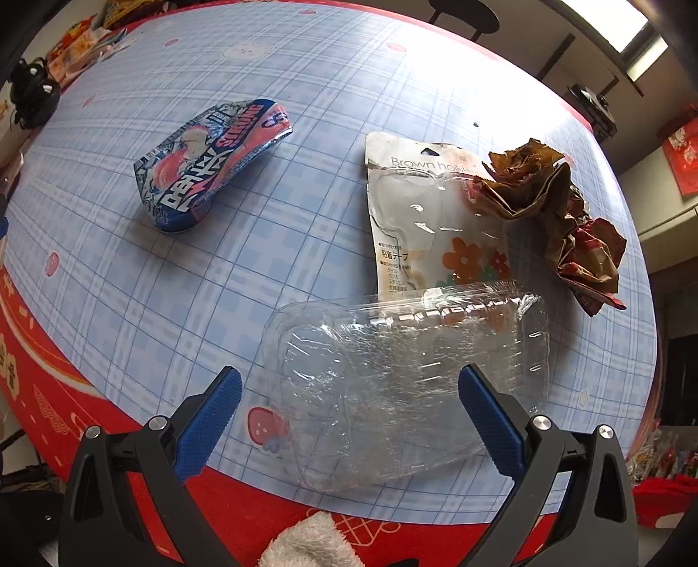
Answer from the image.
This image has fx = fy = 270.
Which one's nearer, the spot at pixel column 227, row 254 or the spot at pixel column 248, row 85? the spot at pixel column 227, row 254
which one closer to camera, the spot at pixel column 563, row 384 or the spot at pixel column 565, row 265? the spot at pixel column 565, row 265
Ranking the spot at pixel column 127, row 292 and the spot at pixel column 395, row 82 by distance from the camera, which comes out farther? the spot at pixel column 395, row 82
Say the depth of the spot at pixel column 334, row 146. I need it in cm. about 18.4 cm
